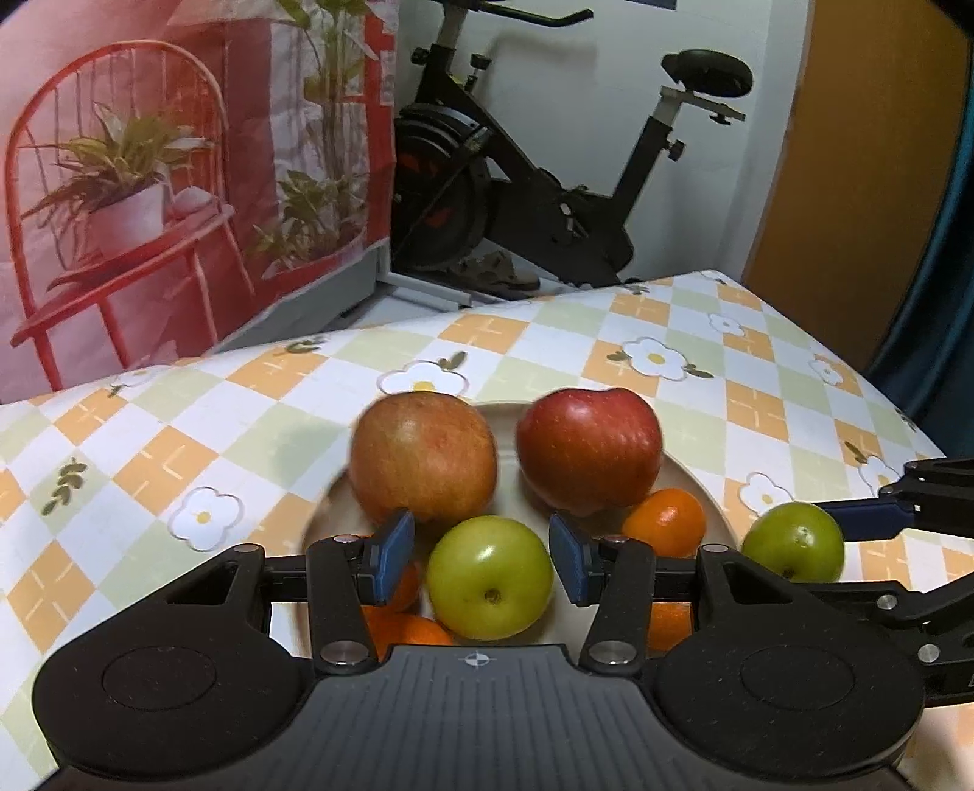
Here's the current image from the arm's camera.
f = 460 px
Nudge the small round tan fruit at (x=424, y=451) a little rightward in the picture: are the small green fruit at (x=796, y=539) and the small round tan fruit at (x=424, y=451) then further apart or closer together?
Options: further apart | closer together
closer together
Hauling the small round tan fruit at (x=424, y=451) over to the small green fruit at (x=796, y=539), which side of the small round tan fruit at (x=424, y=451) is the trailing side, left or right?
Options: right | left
left
